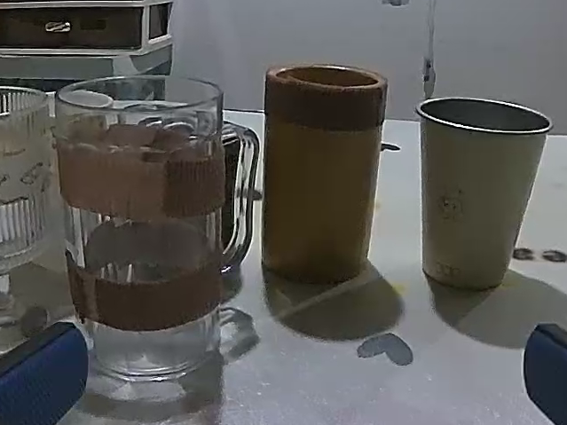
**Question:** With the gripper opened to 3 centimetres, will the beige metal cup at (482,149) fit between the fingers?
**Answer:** no

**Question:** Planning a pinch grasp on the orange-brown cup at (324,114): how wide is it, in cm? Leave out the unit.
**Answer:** 6.4

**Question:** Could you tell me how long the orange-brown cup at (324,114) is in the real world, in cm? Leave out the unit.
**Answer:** 12.8

